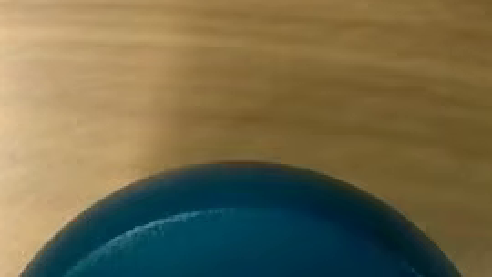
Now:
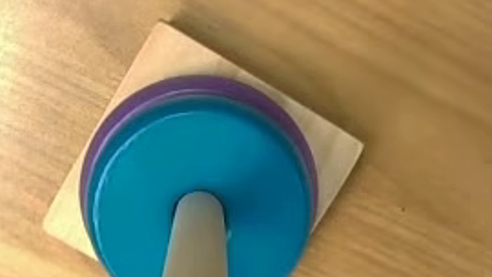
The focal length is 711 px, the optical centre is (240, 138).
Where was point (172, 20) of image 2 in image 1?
out of view
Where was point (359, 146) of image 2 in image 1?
out of view
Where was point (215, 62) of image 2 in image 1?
out of view
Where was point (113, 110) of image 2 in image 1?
out of view
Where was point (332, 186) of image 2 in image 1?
out of view
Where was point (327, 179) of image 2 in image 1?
out of view
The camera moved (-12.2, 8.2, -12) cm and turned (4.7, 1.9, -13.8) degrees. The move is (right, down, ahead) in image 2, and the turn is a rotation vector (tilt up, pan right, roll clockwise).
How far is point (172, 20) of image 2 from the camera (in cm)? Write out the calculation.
In image 1: out of view, so can't triangulate
Depth by eye ≈ 25.5 cm
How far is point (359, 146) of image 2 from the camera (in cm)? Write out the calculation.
In image 1: out of view, so can't triangulate
Depth by eye ≈ 24.5 cm
